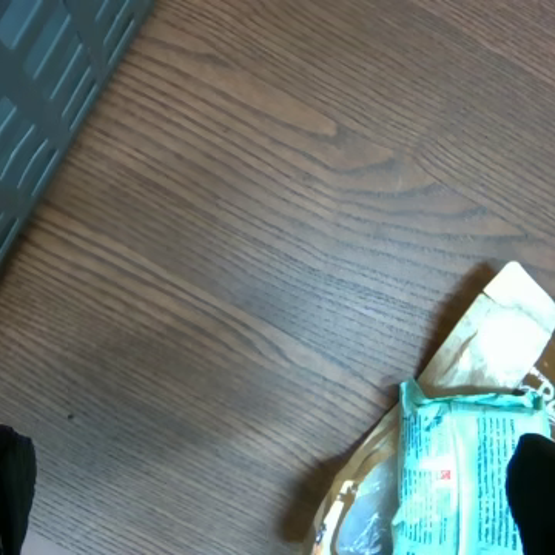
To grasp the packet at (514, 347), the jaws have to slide right.
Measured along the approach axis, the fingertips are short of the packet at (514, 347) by 6.0 in.
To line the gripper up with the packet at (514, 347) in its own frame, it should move 5.2 in to the right and 3.1 in down.
